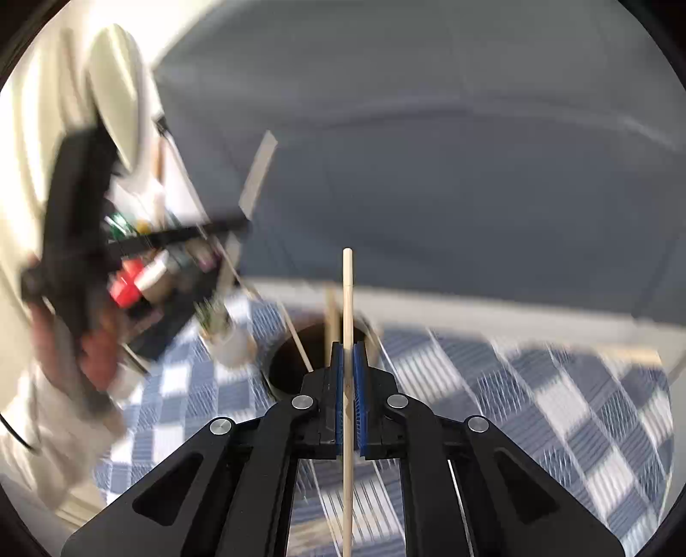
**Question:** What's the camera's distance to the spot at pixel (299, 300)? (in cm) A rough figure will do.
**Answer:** roughly 62 centimeters

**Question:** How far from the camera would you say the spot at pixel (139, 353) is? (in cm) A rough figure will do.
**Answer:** roughly 45 centimeters

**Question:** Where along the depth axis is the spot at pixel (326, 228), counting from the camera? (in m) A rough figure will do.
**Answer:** roughly 0.44 meters

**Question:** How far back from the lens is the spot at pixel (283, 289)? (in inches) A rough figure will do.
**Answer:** roughly 25 inches

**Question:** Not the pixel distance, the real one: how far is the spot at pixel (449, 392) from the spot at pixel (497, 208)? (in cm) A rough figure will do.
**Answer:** roughly 25 centimeters

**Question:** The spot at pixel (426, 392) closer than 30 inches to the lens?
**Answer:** yes

